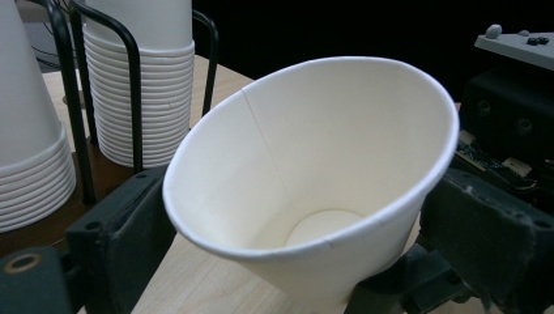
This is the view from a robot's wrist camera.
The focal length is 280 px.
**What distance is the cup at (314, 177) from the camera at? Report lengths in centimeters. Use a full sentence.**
The distance between the camera and the cup at (314, 177) comes out to 11.4 cm.

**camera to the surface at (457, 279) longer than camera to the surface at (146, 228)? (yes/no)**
yes

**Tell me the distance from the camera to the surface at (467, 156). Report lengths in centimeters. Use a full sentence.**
The range from the camera to the surface at (467, 156) is 14.3 cm.

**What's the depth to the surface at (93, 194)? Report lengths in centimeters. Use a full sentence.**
The surface at (93, 194) is at a depth of 19.4 cm.

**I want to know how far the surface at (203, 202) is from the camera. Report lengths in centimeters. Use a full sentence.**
As far as I can tell, the surface at (203, 202) is 8.3 cm from the camera.

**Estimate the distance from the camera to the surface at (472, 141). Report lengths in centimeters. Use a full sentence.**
From the viewpoint of this photo, the surface at (472, 141) is 14.7 cm away.

